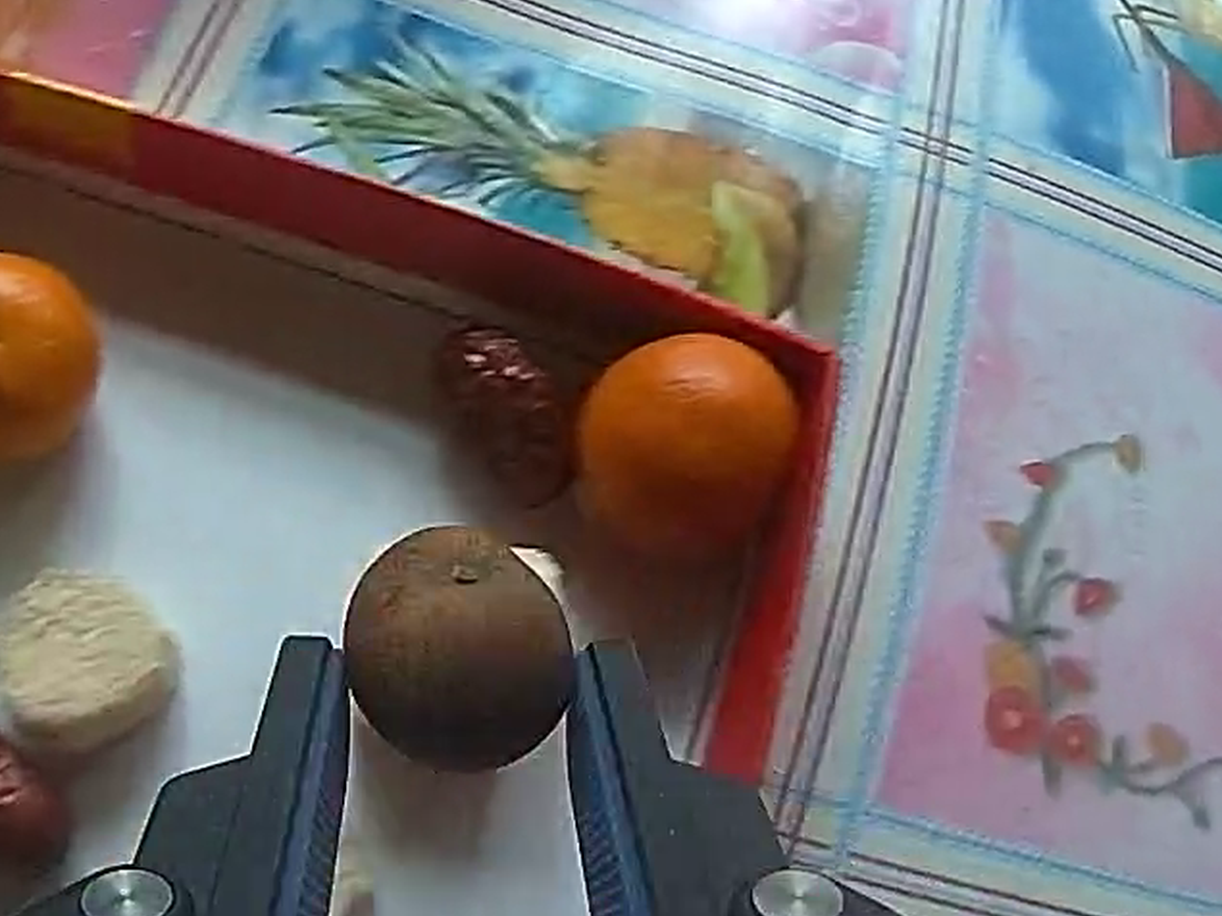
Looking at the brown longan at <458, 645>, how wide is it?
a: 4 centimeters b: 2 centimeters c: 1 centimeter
b
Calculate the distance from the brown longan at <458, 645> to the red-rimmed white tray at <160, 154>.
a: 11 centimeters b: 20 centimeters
a
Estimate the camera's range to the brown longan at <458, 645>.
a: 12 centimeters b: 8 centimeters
a
